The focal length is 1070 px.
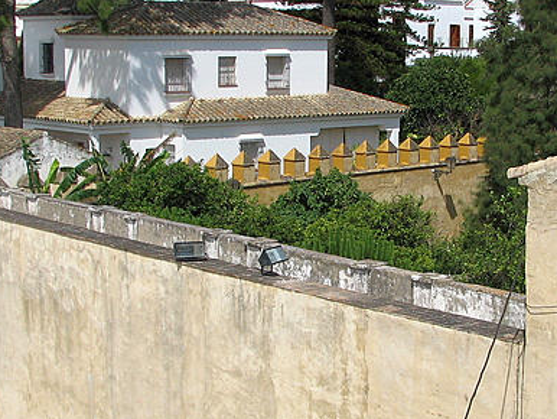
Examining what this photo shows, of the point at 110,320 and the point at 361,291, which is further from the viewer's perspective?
the point at 110,320

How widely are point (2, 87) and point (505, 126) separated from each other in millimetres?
16064

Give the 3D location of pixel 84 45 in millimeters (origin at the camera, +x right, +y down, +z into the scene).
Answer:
(-5279, -4455, 29354)

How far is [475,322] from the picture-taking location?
8058 mm

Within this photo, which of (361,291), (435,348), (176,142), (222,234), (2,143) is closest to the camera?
(435,348)

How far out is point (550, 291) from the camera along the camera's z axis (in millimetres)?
7425

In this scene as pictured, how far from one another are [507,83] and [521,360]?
20.4 m

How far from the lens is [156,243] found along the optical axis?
12.3 m

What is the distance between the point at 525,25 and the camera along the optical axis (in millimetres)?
27042

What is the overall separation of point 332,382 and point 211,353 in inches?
67.0

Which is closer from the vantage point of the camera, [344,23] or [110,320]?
[110,320]

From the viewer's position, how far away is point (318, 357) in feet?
29.4

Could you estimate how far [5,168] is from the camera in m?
21.1

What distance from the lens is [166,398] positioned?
10816mm

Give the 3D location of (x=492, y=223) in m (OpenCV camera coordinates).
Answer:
(4.70, 0.30, 23.24)

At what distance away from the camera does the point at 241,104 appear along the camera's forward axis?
29179mm

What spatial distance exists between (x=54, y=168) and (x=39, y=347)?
7440 millimetres

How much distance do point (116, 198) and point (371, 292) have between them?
10.1m

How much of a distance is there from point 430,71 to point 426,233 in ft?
52.1

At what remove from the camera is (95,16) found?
29488 millimetres

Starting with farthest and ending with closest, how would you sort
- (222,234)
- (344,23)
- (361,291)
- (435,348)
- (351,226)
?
1. (344,23)
2. (351,226)
3. (222,234)
4. (361,291)
5. (435,348)

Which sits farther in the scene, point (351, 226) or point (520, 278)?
point (351, 226)

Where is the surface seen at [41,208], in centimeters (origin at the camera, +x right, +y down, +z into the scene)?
(-319, -1, 1449)
